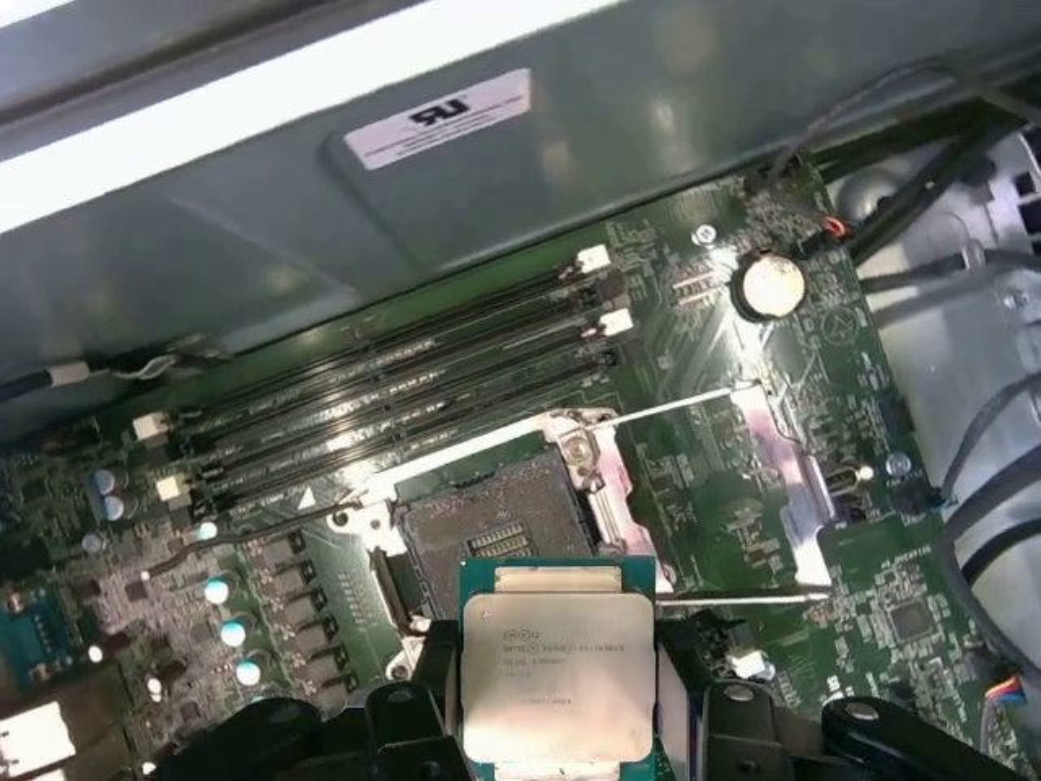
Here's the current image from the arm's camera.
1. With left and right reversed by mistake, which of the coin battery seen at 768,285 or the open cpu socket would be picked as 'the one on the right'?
the open cpu socket
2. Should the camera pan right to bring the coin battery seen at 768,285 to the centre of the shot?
yes
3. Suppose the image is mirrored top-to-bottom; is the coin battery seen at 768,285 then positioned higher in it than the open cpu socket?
no
